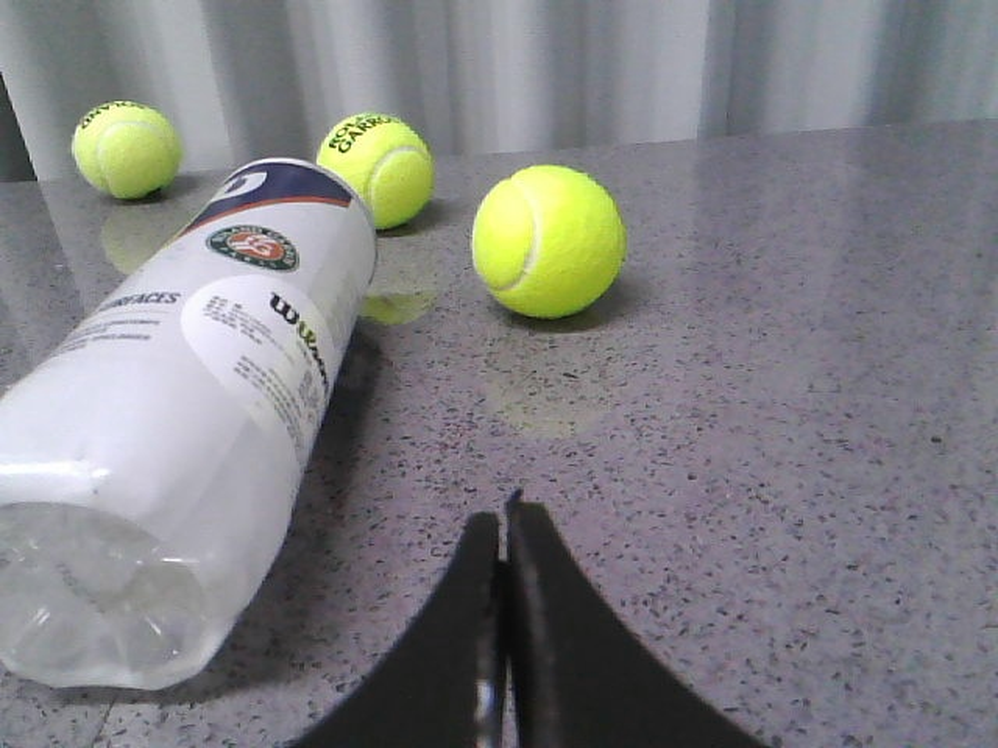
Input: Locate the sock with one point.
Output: This photo doesn't show any sock.
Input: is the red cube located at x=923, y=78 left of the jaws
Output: I can't find the red cube in this picture.
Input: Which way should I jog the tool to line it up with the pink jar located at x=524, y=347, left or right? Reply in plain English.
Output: I can't find the pink jar in this picture.
